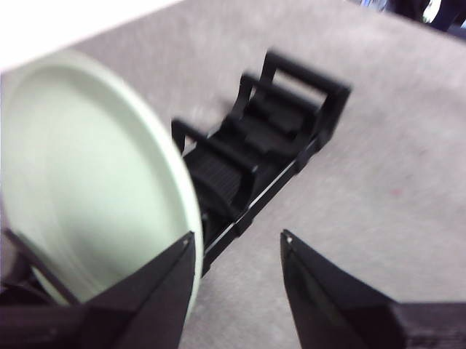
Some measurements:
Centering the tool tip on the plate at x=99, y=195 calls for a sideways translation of 100 millimetres to the left.
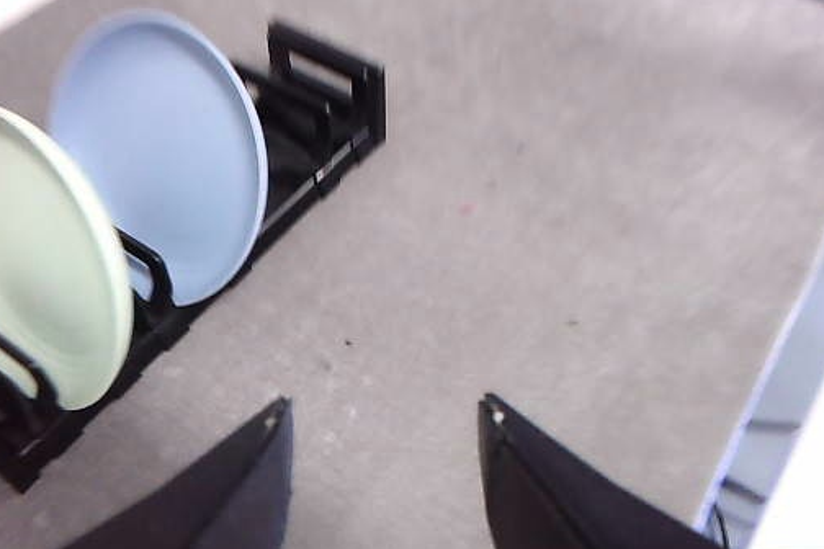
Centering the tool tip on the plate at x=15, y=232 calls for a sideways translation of 235 millimetres to the left.
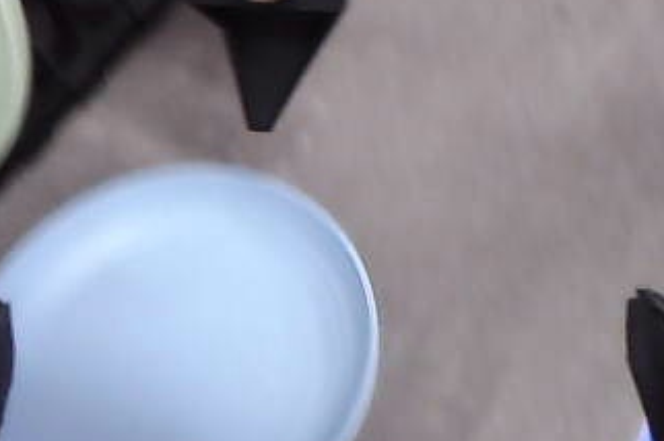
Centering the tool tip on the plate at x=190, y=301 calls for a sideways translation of 67 millimetres to the left.
